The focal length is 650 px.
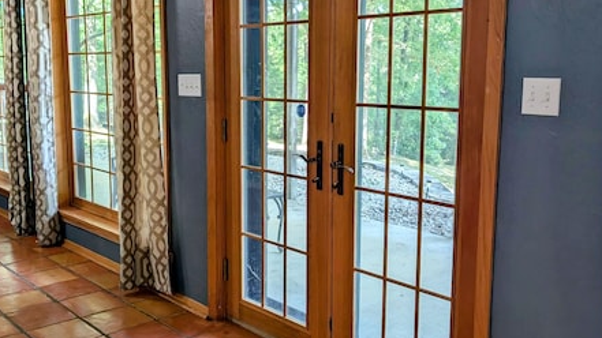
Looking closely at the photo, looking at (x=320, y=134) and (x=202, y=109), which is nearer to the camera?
(x=320, y=134)

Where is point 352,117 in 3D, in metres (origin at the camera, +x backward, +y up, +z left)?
(-2.68, 0.21, -0.21)

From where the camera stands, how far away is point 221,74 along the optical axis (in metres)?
3.25

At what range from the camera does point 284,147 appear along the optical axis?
3.03m

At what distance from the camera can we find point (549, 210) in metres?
2.11

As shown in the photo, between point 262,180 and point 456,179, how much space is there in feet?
3.64

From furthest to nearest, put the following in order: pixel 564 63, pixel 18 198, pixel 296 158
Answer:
1. pixel 18 198
2. pixel 296 158
3. pixel 564 63

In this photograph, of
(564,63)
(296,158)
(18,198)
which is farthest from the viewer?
(18,198)

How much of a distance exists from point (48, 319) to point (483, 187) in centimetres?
245

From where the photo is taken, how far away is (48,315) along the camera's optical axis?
351 centimetres

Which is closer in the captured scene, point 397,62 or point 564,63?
point 564,63

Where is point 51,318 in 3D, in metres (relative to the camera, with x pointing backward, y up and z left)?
(-3.47, -0.82, 1.37)

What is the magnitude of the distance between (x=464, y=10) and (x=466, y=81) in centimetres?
24

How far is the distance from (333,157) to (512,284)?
908mm

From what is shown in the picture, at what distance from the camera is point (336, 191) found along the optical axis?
9.15 feet

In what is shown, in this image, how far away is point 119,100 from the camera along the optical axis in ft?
12.3

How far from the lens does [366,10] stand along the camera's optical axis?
102 inches

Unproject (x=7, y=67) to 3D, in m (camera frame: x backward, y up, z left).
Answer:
(-4.92, 0.80, 2.30)

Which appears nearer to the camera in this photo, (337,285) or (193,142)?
(337,285)

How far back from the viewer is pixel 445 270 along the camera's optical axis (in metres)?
2.48

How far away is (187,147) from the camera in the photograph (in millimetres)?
3523

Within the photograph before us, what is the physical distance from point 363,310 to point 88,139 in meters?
2.81

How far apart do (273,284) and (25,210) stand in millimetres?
2659
